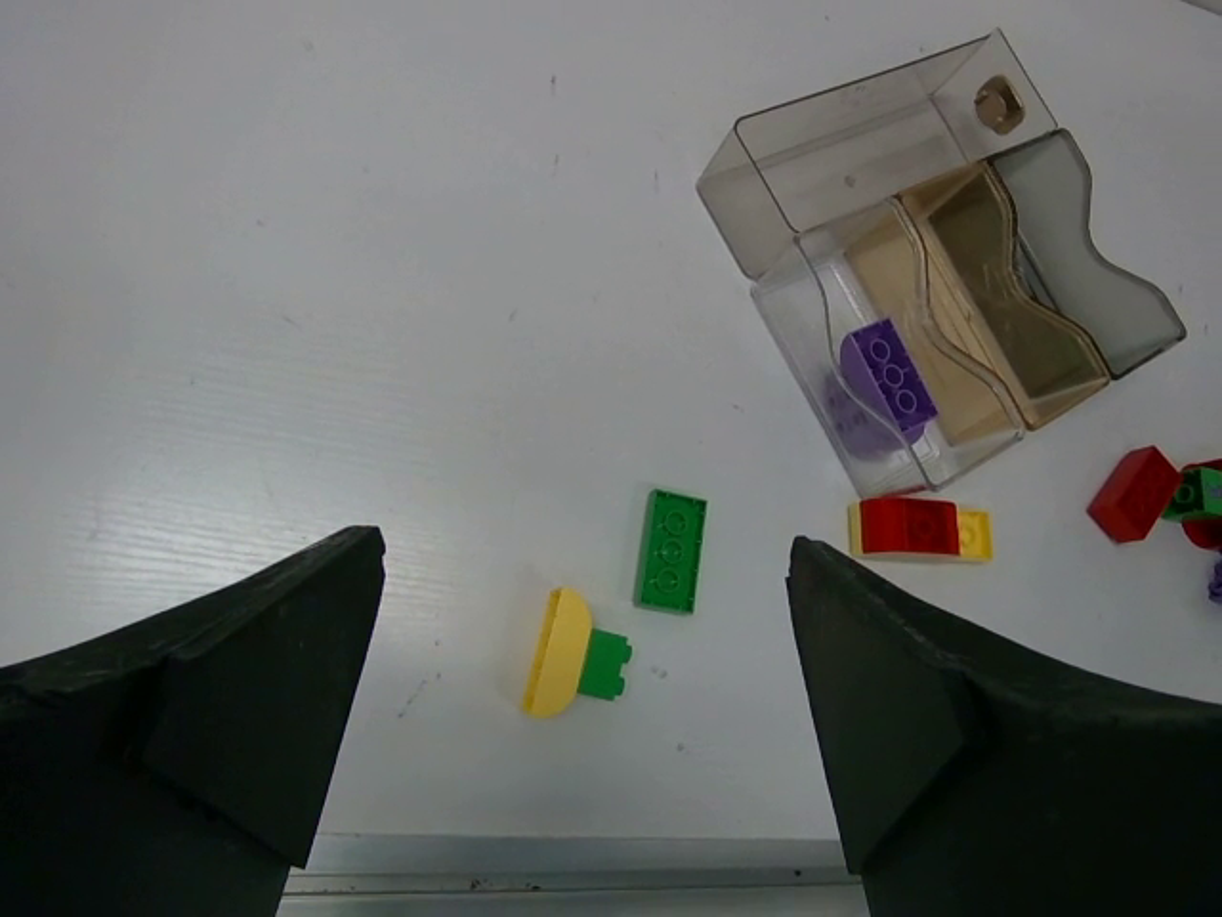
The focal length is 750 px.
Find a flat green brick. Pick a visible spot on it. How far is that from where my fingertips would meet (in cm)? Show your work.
Where the fingertips would meet: at (580, 549), depth ~ 14.9 cm
Flat green brick: at (671, 549), depth ~ 41.2 cm
Ahead = object depth - fingertip depth = 41.2 - 14.9 = 26.3 cm
Right of the fingertips ~ 3.9 cm
Down from the fingertips ~ 2.9 cm
Straight-line distance = sqrt(ahead**2 + right**2 + down**2) = sqrt(26.3**2 + 3.9**2 + 2.9**2) = 26.7 cm
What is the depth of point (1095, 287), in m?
0.516
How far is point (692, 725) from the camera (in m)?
0.401
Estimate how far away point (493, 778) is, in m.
0.368
